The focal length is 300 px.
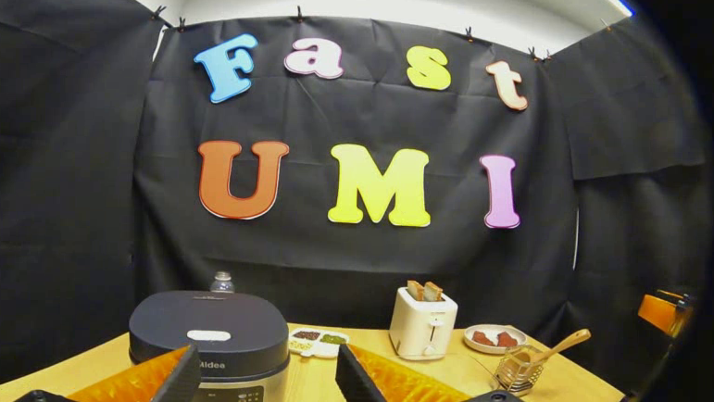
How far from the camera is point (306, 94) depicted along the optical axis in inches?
41.08

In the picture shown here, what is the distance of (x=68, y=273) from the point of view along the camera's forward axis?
55.2 centimetres

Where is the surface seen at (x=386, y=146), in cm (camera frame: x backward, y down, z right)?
(-104.3, -21.8, 11.2)

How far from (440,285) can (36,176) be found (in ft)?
4.56

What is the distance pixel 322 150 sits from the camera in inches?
39.95

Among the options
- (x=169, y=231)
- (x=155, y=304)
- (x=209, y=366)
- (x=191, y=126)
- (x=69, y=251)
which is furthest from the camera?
(x=191, y=126)

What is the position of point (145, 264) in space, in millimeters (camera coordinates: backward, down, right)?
(-854, 262, -762)

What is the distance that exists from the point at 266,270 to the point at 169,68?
3.444 ft

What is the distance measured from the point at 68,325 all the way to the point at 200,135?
927 millimetres

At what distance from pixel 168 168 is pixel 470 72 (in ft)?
4.36

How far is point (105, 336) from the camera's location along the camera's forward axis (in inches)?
25.11

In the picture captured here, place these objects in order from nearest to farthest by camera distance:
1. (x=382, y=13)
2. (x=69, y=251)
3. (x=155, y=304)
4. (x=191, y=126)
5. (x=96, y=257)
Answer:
1. (x=155, y=304)
2. (x=69, y=251)
3. (x=96, y=257)
4. (x=191, y=126)
5. (x=382, y=13)

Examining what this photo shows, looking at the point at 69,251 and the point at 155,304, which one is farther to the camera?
the point at 69,251

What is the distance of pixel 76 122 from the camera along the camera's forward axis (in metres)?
0.61

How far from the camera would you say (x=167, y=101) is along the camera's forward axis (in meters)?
0.94

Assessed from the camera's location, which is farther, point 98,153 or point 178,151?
point 178,151

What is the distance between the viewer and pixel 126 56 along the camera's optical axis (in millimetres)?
775

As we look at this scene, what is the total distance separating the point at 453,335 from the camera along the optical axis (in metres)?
0.78

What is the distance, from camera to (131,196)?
84.5 centimetres

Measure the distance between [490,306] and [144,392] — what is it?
1.15 metres

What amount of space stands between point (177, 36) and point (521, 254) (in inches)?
72.29

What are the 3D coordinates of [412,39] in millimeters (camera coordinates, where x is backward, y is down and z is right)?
(-1132, -814, 300)

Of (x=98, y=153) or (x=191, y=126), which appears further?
(x=191, y=126)
